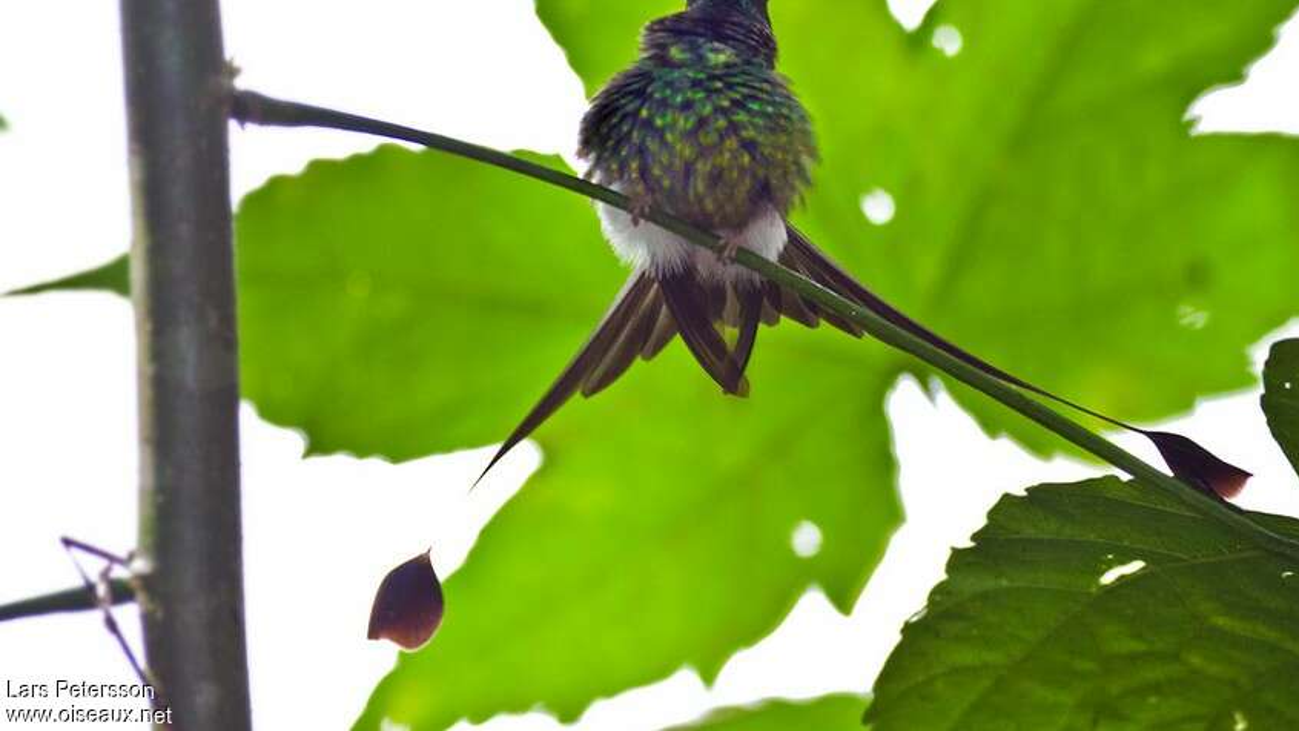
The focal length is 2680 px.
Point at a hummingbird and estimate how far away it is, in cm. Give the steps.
Pixel: (733, 191)
Opposite edges: (604, 86), (1224, 498)
Apparent span = sqrt((1224 - 604)**2 + (498 - 86)**2) = 744 px
Actual span ~ 11.9 cm
Distance from the camera = focal length * actual span / apparent span = 2680 * 11.9 / 744 = 42.9 cm
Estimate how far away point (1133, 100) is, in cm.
43.1
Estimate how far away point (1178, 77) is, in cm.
42.9
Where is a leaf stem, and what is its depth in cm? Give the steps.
Pixel: (791, 281)
Opposite edges: (238, 89), (1298, 550)
Apparent span = sqrt((1298 - 238)**2 + (550 - 89)**2) = 1156 px
Actual span ~ 14.4 cm
Distance from the camera = focal length * actual span / apparent span = 2680 * 14.4 / 1156 = 33.4 cm
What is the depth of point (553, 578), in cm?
42.5
